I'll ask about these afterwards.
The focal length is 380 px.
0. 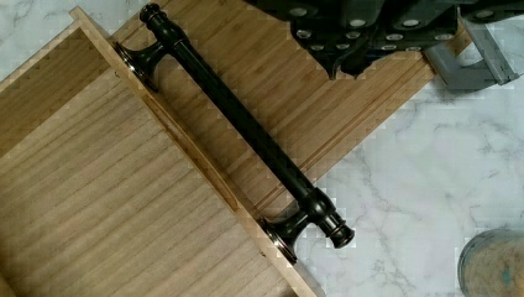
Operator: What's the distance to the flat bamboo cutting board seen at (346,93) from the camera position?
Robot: ~43.2 cm
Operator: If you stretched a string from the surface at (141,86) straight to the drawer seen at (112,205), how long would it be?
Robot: ~15.0 cm
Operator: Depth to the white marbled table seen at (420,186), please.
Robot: ~42.9 cm
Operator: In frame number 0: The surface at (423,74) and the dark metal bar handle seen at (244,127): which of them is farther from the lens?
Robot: the surface at (423,74)
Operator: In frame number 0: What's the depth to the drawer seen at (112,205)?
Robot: ~42.5 cm
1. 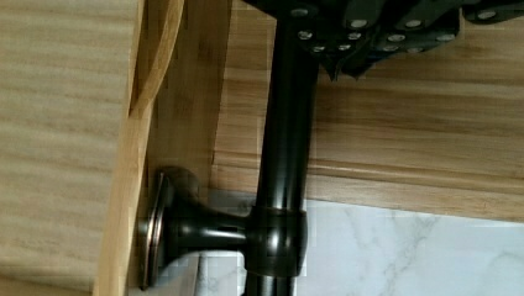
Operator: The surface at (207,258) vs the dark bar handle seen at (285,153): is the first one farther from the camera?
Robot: yes
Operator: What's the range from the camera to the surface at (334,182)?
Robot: ~22.6 cm
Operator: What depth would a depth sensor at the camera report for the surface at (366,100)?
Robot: ~22.7 cm
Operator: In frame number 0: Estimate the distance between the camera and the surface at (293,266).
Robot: ~32.6 cm
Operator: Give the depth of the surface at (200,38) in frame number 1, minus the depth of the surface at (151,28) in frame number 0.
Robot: -20.1 cm
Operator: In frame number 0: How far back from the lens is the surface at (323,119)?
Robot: ~43.0 cm
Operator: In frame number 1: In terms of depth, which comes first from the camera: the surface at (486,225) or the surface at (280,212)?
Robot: the surface at (280,212)
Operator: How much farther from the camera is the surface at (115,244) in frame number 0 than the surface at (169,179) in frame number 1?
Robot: 25.8 cm
